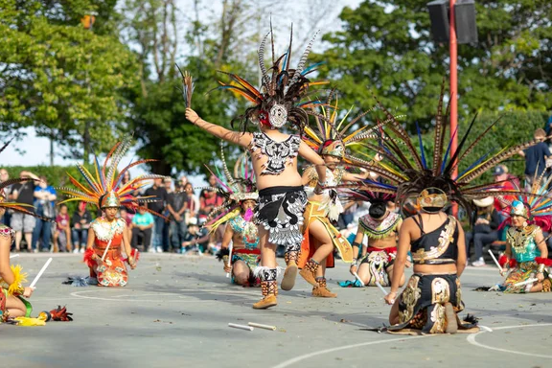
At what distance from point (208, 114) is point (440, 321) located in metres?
34.2

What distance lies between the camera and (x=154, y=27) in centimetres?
4621

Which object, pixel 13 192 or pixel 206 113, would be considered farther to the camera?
pixel 206 113

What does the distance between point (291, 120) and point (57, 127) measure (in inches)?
1151

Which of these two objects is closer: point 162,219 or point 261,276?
point 261,276

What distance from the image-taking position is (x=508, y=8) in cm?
4237

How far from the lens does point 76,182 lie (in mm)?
14074

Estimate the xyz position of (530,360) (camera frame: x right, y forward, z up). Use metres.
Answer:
(1.78, 6.84, -1.24)

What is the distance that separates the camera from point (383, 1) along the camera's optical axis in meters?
43.5

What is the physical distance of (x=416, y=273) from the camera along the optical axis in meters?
8.32

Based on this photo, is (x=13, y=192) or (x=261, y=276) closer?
(x=261, y=276)

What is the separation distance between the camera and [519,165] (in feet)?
81.8

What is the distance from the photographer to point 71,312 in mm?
9985

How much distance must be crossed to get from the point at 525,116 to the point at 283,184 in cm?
1766

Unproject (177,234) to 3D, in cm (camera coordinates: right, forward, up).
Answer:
(-259, 2581, -132)

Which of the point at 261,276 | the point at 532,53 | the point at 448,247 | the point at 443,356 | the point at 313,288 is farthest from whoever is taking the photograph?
the point at 532,53

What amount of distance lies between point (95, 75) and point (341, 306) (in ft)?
90.0

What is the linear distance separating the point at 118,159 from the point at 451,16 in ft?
29.1

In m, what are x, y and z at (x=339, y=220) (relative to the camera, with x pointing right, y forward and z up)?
(1.46, 22.39, -0.84)

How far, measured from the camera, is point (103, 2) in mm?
40872

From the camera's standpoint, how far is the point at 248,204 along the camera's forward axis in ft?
45.8

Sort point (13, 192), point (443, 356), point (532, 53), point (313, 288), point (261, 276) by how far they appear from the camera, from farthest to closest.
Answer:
point (532, 53), point (13, 192), point (313, 288), point (261, 276), point (443, 356)

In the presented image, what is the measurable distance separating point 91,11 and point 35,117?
4867 millimetres
